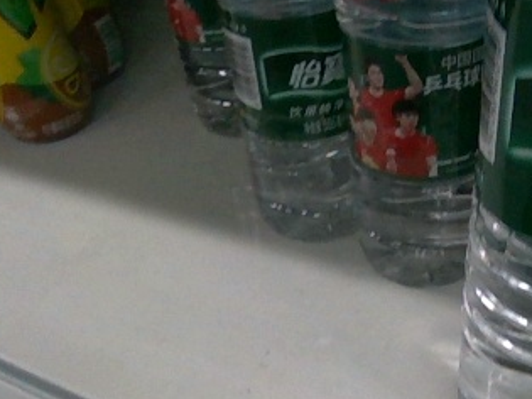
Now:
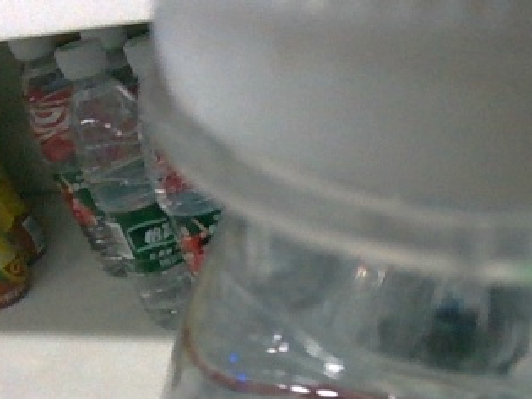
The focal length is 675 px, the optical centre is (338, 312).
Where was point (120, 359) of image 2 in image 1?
[203, 267]
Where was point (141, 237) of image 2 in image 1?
[283, 73]
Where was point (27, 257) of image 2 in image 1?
[94, 76]
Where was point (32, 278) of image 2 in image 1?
[95, 107]
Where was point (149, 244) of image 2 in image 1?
[295, 89]
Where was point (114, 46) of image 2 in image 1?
out of view
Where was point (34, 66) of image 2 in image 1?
out of view
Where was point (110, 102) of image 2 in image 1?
out of view
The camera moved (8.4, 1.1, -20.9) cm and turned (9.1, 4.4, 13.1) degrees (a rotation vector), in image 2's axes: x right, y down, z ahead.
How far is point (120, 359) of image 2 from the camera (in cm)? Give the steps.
Match in image 1: (203, 267)
Lens distortion: small
Corrected for the turn = (203, 267) rotated by (-9.1, -4.4, -13.1) degrees = (153, 412)
Parallax in y = 412 - 359 = 53 px
Pixels from centre = 412 - 312 = 100 px
Depth = (focal length * move down - pixels from centre * move ahead) / parallax = (675 * 1.1 - 100 * (-20.9)) / 53 = (742.5 - (-2090)) / 53 = 2832.5 / 53 = 53.4 cm
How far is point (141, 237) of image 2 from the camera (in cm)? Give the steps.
Match in image 1: (283, 73)
Lens distortion: small
Corrected for the turn = (283, 73) rotated by (-9.1, -4.4, -13.1) degrees = (195, 209)
Parallax in x = 195 - 141 = 54 px
Pixels from centre = 195 - 338 = -143 px
Depth = (focal length * move right - pixels from centre * move ahead) / parallax = (675 * 8.4 - (-143) * (-20.9)) / 54 = (5670 - 2988.7) / 54 = 2681.3 / 54 = 49.7 cm
